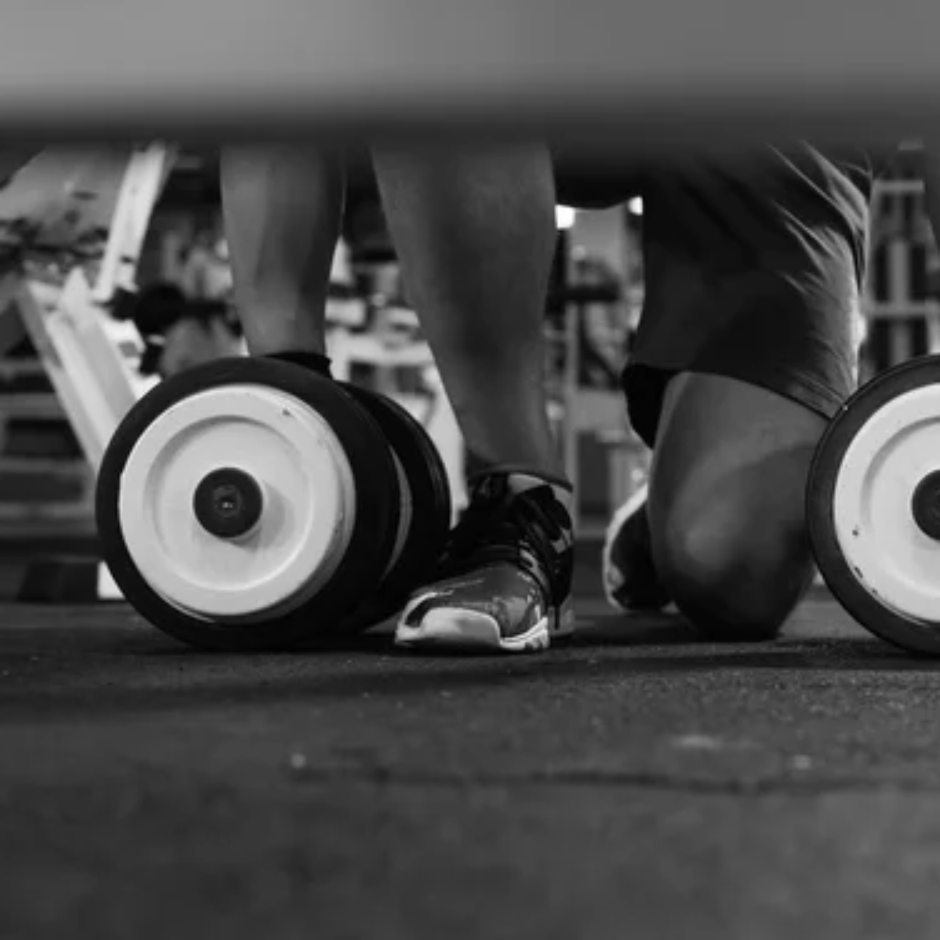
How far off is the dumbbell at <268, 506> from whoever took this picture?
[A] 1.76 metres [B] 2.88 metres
[A] 1.76 metres

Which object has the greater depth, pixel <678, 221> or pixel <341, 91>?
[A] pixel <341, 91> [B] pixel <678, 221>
[B] pixel <678, 221>

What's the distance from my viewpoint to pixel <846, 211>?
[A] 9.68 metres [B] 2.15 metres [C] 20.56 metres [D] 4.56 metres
[B] 2.15 metres

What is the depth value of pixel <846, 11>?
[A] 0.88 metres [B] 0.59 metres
[A] 0.88 metres

